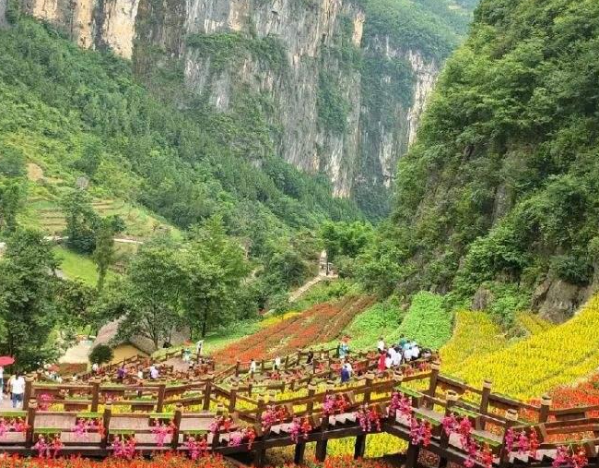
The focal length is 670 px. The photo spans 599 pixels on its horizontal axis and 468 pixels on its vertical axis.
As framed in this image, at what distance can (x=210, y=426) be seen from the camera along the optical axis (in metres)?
11.6

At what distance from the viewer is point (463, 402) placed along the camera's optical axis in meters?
10.5

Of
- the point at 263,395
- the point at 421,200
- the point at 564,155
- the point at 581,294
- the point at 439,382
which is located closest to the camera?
the point at 439,382

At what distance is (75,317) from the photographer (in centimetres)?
4067

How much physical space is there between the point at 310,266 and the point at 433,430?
1980 inches

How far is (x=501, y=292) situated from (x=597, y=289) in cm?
409

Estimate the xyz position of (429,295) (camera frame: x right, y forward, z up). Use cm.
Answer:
(578, 3006, -273)

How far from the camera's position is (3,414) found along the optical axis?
10.9m

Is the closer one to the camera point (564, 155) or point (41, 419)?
point (41, 419)

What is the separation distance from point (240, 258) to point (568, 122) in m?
24.1

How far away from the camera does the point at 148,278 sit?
117ft

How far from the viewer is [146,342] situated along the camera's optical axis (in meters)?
37.0

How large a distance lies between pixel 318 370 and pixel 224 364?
346 inches

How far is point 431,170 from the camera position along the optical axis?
1529 inches

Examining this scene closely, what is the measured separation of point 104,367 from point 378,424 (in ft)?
55.2

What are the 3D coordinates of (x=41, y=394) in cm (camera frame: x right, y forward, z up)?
(-497, 1284, -307)

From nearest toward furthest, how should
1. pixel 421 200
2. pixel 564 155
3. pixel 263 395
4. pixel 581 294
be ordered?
1. pixel 263 395
2. pixel 581 294
3. pixel 564 155
4. pixel 421 200

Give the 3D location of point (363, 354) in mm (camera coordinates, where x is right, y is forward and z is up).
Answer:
(1892, 20122, -3577)

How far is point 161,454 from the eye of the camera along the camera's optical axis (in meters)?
11.1

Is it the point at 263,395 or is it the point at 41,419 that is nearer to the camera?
the point at 41,419

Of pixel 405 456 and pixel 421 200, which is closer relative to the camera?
pixel 405 456

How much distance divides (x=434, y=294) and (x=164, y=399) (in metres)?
19.5

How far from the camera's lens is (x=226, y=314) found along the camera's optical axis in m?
39.2
